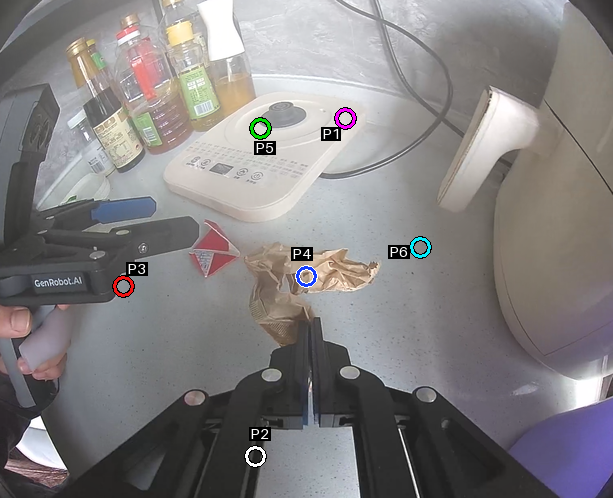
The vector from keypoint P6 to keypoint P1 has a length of 17 cm.
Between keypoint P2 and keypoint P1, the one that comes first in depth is keypoint P2.
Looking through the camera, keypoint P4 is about 13 cm away.
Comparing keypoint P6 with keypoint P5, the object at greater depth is keypoint P5.
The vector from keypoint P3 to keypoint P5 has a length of 23 cm.
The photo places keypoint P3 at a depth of 19 cm.
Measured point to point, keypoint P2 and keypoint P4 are 9 cm apart.
